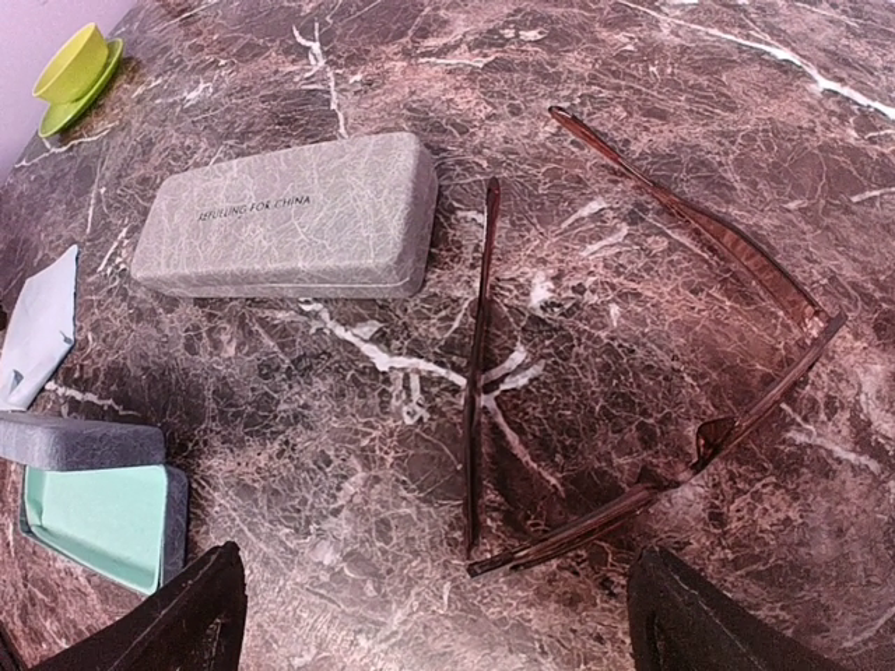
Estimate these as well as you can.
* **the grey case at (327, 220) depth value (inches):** 7.3
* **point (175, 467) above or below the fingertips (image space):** above
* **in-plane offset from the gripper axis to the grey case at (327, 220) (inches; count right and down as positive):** -1.7, -1.9
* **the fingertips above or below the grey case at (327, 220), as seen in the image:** below
